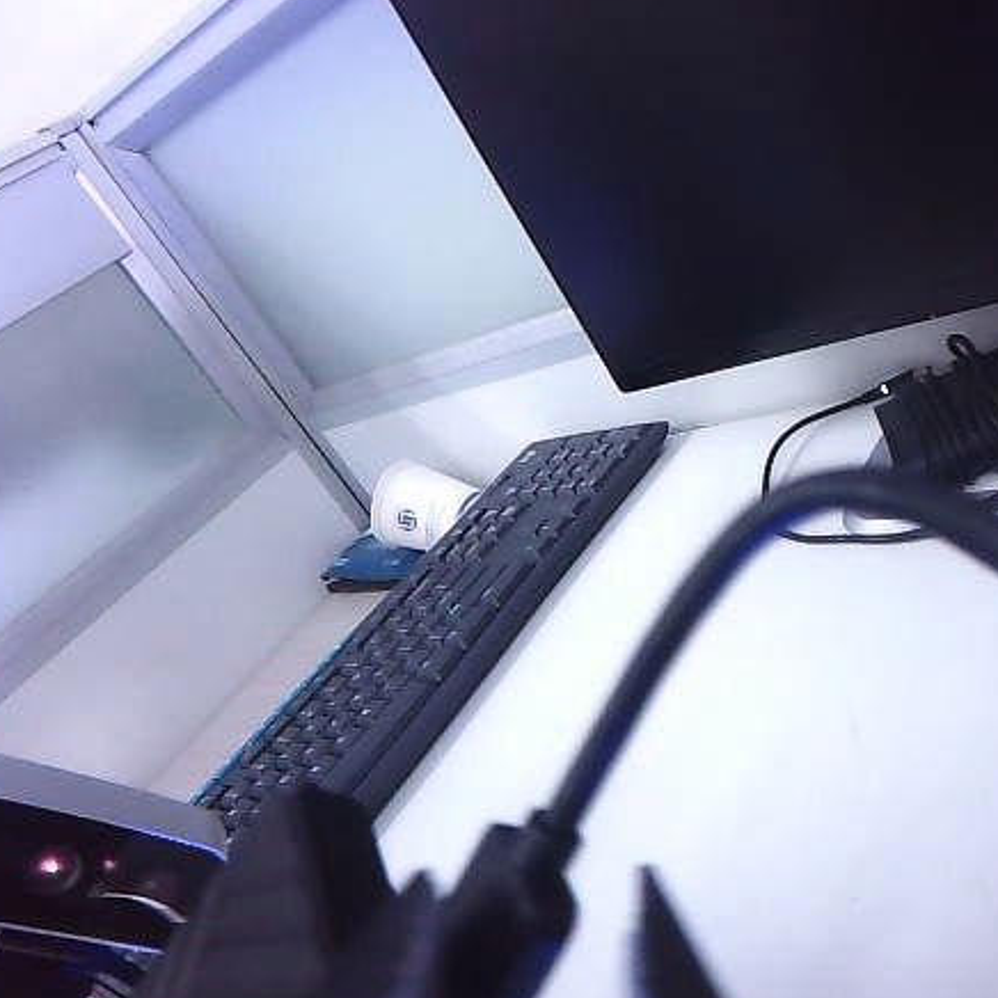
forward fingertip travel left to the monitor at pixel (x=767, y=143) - 39.9 centimeters
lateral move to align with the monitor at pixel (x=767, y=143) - Right by 5.6 centimeters
